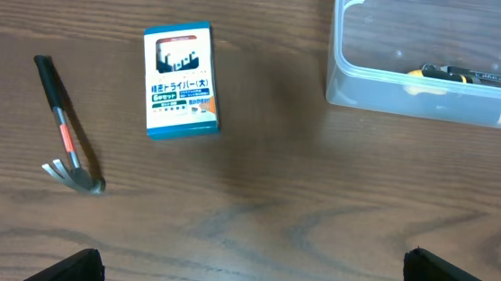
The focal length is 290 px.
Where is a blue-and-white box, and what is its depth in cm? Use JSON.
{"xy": [180, 76], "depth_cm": 32.6}
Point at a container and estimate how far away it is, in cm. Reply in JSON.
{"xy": [396, 33], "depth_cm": 36.4}
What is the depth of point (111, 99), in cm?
34.3
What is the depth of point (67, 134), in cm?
30.8
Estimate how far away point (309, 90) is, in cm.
34.7
